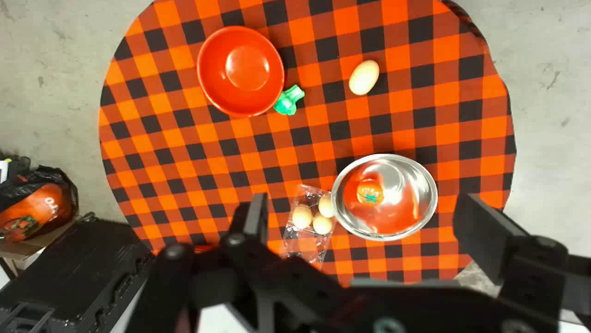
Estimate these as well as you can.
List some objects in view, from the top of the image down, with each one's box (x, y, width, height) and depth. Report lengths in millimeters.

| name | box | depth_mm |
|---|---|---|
| red bowl | [197, 26, 87, 91] | 658 |
| silver metal bowl | [331, 154, 107, 87] | 681 |
| black plastic bag | [0, 166, 78, 75] | 1629 |
| clear plastic egg carton | [283, 185, 53, 83] | 764 |
| brown egg | [318, 193, 16, 25] | 699 |
| brown egg | [291, 205, 21, 24] | 722 |
| brown egg | [313, 214, 20, 21] | 721 |
| black plastic case | [0, 215, 154, 118] | 1465 |

